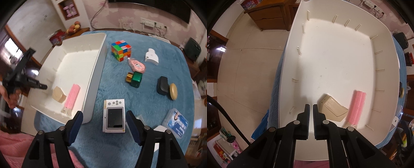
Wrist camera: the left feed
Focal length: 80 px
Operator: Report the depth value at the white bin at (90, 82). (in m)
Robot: Approx. 0.17 meters
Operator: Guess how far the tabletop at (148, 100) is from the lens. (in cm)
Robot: Approx. 21 centimeters
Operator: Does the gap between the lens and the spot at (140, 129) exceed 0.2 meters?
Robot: No
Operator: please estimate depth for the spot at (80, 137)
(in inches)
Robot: Approx. 8 inches
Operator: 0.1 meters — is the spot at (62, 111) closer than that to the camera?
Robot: No
